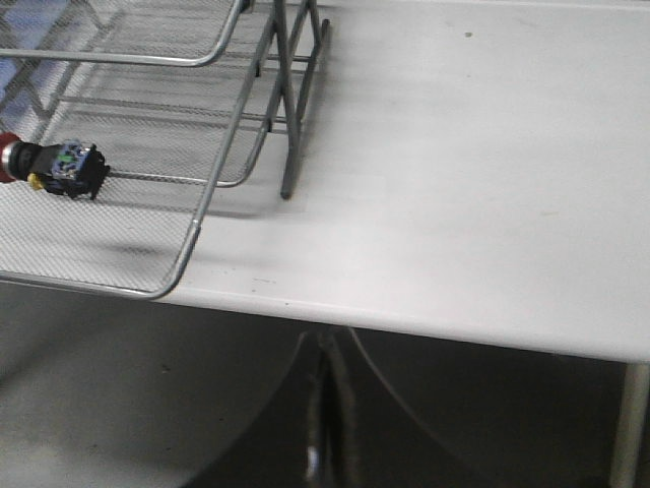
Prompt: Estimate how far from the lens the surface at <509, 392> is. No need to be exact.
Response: Around 109 centimeters.

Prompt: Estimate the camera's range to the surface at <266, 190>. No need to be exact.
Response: Around 50 centimeters.

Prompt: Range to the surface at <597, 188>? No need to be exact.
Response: Around 47 centimeters.

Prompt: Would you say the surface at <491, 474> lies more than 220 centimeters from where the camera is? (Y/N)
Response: N.

